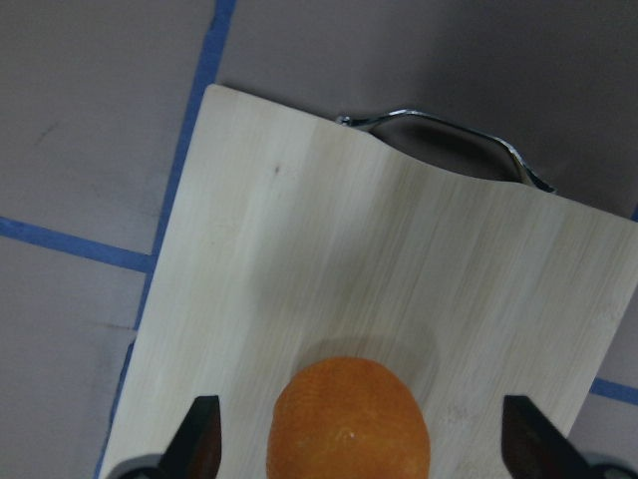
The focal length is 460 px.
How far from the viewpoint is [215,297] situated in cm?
23.5

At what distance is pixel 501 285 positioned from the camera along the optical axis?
238 mm

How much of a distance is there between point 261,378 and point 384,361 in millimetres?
65

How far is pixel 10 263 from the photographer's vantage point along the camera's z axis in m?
0.24

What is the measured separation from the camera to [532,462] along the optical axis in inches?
4.91

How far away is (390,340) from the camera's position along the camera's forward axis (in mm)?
242

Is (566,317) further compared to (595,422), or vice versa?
(595,422)

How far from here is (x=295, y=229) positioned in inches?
9.04

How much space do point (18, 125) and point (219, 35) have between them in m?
0.11

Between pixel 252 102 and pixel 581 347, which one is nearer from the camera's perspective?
pixel 252 102

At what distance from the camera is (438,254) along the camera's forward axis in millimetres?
234

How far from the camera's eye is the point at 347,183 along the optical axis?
0.23m

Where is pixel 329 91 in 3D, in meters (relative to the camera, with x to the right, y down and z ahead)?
(0.004, -0.074, 0.229)

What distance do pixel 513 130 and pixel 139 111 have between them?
188 mm

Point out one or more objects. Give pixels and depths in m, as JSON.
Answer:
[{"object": "orange", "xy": [349, 420], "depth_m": 0.184}]

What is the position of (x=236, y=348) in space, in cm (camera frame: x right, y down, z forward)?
(-4.4, 5.6, 24.0)

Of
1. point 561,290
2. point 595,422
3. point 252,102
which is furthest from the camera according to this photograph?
point 595,422

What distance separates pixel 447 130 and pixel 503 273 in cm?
7.9
